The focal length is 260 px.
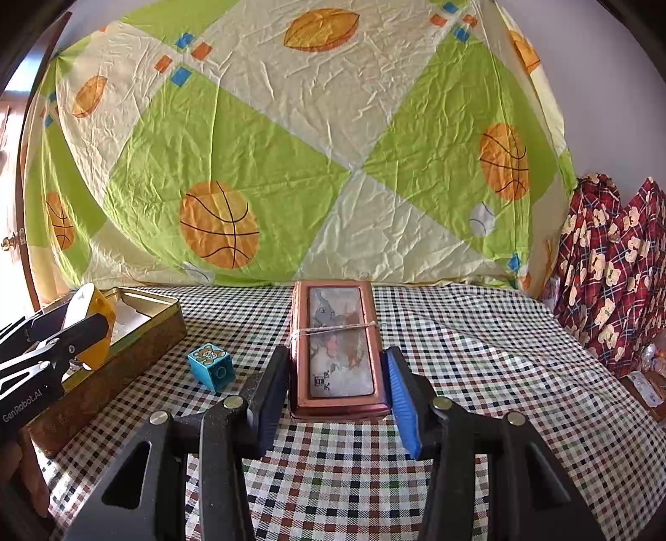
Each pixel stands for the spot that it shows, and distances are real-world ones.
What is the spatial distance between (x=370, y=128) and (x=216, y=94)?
0.28 metres

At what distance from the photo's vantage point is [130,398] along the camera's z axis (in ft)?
0.60

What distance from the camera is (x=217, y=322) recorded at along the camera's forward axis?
353 millimetres

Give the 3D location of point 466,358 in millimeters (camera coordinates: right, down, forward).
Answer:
(158, 101, 263)

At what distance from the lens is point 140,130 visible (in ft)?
1.12

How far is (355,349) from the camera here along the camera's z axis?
110 mm

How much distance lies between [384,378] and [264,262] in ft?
1.22

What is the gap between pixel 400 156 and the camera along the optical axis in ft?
1.29

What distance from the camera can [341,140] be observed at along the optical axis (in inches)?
15.15

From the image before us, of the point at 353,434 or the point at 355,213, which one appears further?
the point at 355,213

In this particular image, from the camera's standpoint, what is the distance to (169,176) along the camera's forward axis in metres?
0.38

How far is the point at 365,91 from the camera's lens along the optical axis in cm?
36.0

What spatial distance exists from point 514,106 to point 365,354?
1.903 feet

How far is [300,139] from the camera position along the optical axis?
38.1 cm

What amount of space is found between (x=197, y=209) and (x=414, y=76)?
17.77 inches

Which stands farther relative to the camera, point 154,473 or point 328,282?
point 328,282

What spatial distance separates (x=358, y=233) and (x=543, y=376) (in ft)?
1.15

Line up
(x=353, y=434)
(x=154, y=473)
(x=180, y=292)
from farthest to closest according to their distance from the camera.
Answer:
(x=180, y=292)
(x=353, y=434)
(x=154, y=473)

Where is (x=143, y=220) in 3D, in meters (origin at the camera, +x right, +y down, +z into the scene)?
(-0.370, -0.105, 0.403)

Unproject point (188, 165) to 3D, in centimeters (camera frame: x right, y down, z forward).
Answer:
(-25.3, -18.8, 37.7)

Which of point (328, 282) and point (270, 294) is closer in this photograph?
point (328, 282)

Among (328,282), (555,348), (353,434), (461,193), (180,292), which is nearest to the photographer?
(328,282)

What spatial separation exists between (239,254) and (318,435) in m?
0.34
